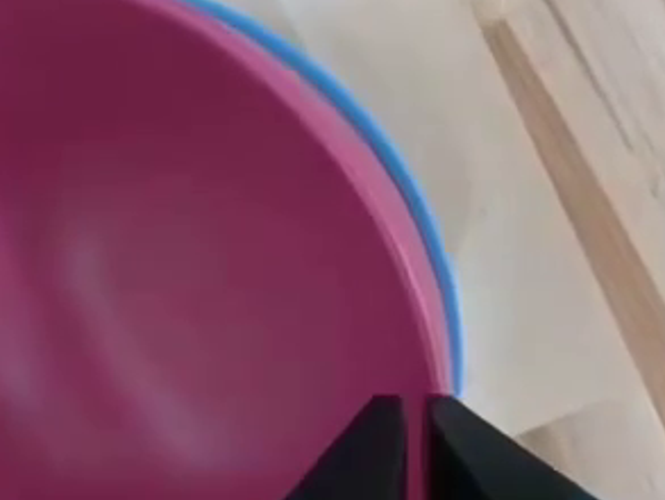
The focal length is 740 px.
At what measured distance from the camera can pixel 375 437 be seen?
0.09m

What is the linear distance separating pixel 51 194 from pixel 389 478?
11.4 centimetres

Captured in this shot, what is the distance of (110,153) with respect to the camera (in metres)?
0.16

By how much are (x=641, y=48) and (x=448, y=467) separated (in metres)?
0.14

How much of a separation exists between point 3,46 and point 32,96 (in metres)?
0.01

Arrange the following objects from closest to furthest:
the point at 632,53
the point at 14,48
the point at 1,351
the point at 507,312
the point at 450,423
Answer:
1. the point at 450,423
2. the point at 14,48
3. the point at 1,351
4. the point at 632,53
5. the point at 507,312

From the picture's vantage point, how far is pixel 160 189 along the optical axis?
0.16 meters

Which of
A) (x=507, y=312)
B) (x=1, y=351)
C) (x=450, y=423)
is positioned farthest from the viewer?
(x=507, y=312)

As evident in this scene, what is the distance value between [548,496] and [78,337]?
125mm

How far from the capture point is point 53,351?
0.17 metres

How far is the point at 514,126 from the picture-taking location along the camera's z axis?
196mm

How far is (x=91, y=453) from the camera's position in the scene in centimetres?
16.3

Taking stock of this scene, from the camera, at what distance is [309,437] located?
15.9cm

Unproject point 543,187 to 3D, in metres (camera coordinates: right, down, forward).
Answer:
(0.057, -0.017, 0.198)

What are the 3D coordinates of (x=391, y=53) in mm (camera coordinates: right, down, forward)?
(16, -52, 197)

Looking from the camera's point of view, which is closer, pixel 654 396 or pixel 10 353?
pixel 10 353

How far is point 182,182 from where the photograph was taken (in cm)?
16.0

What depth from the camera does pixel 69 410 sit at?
0.540 feet

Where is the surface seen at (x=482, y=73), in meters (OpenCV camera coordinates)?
(0.039, -0.046, 0.194)

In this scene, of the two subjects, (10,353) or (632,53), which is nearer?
(10,353)

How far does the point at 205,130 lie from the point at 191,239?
0.03 metres

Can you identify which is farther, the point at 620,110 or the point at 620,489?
the point at 620,489

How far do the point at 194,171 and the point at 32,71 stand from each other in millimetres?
36
